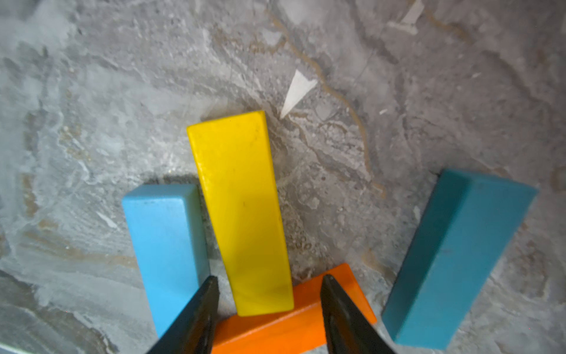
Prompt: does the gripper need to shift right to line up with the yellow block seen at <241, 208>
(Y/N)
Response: N

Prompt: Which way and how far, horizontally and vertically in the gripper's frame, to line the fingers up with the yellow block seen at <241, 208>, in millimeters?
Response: The gripper should go 13 millimeters to the left and 39 millimeters up.

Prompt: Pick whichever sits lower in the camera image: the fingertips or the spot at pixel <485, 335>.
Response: In the camera image, the spot at pixel <485, 335> appears lower than the fingertips.

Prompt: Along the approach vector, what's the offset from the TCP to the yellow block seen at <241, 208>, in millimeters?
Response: Estimated 5 millimeters.

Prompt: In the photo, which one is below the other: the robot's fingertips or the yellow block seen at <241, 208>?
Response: The robot's fingertips appear below the yellow block seen at <241, 208> in the photo.

